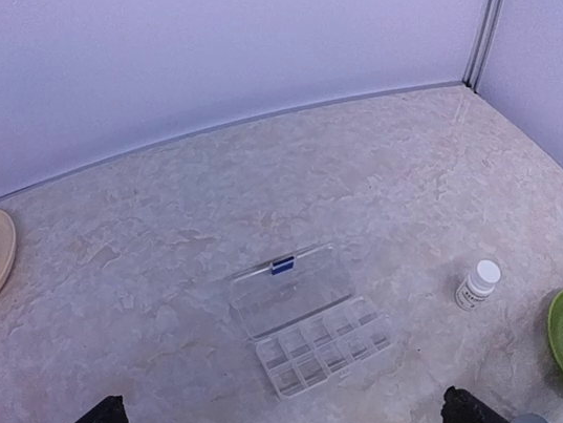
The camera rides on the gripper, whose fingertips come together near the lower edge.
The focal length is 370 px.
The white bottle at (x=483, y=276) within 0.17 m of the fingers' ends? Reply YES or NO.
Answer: NO
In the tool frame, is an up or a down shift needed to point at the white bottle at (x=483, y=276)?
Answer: down
